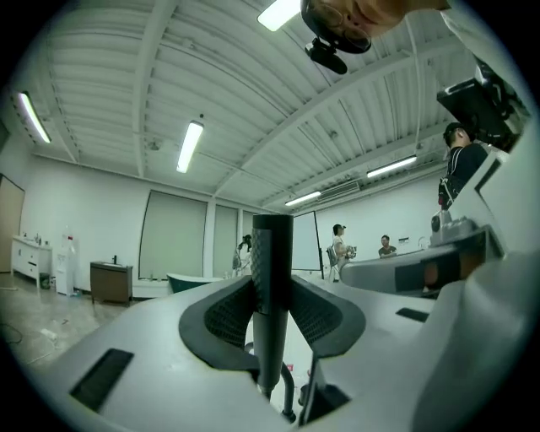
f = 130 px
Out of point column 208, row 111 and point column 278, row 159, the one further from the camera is point column 278, row 159.
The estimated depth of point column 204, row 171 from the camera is 4.21 m.
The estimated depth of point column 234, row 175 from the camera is 4.38 m.
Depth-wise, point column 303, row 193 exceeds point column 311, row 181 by 0.85 m.
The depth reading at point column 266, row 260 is 0.09 m.
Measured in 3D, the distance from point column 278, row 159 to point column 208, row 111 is 2.60 m.
